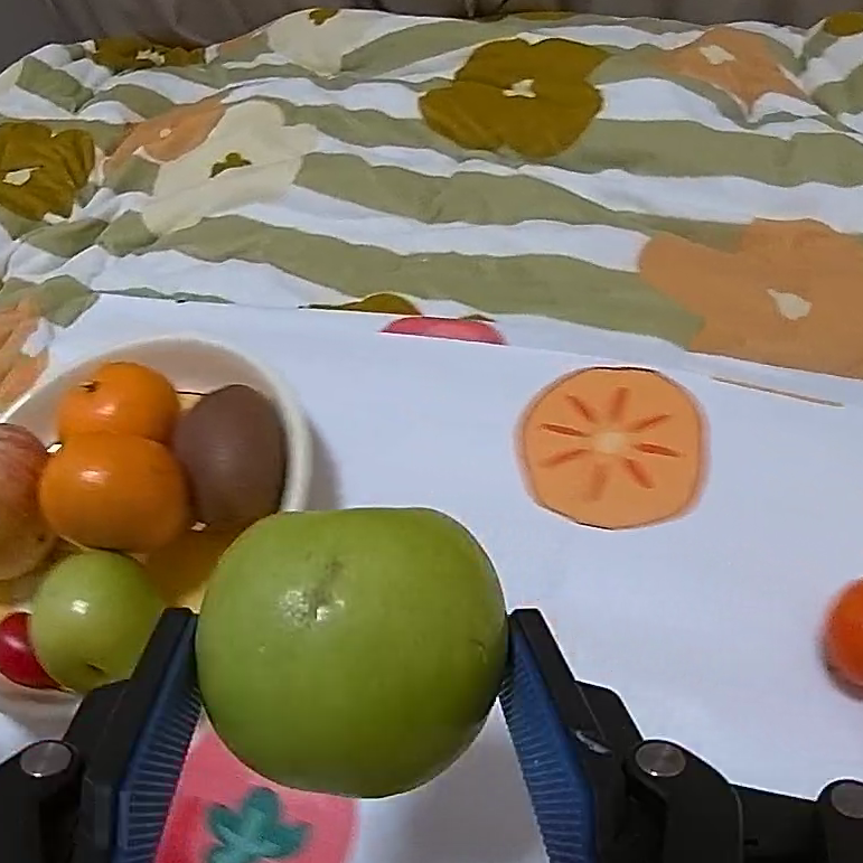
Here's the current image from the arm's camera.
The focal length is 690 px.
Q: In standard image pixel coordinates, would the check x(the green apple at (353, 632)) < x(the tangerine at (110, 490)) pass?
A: No.
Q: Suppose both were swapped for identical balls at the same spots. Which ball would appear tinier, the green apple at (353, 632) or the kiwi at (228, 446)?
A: The kiwi.
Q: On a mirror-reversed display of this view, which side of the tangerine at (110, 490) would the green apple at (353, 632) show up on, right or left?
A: Left.
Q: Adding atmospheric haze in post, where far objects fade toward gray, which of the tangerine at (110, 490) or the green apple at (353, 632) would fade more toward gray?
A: The tangerine.
